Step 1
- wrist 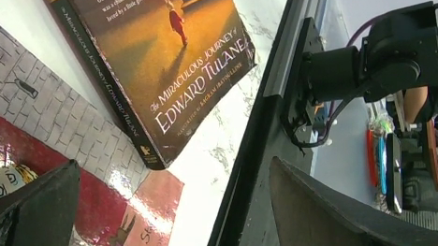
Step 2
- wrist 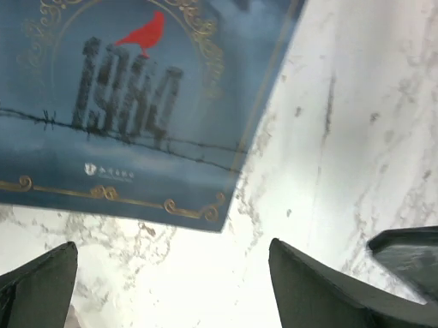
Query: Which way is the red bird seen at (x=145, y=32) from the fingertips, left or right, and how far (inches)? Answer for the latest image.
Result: 0.4 to the left
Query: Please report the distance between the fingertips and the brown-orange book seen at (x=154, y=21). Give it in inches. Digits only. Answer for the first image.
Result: 3.9
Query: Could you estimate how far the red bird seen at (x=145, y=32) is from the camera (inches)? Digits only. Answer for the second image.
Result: 5.6
